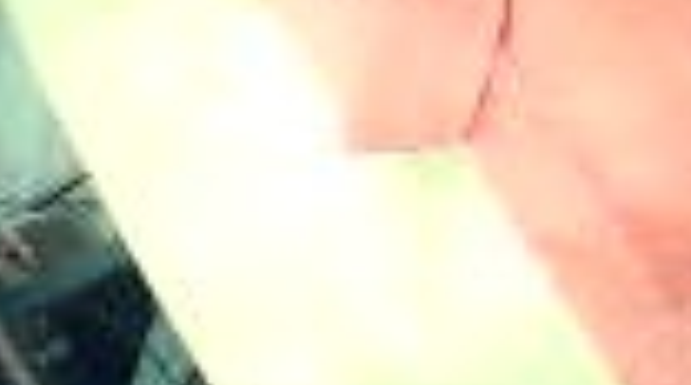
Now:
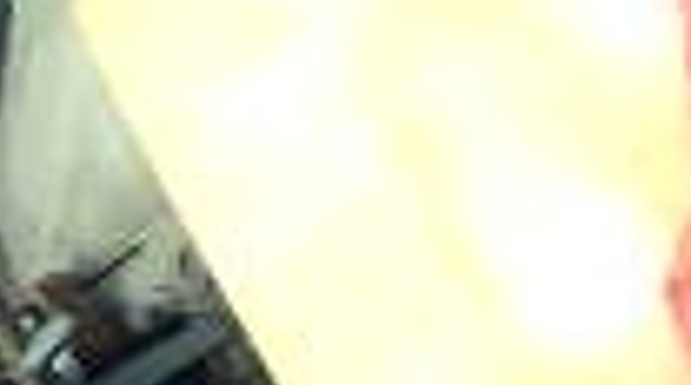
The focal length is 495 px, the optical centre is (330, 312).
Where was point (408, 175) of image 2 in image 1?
out of view
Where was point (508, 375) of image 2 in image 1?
[178, 31]
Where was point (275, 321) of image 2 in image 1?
[64, 84]
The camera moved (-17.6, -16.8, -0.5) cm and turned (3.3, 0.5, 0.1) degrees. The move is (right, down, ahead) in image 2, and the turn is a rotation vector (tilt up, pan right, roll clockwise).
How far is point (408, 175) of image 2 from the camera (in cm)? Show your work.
Same point in image 1: out of view, so can't triangulate
Estimated depth ≈ 23.7 cm
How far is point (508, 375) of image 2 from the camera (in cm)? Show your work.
Same point in image 1: (178, 31)
Lens distortion: too large to triangulate
Estimated depth ≈ 24.9 cm
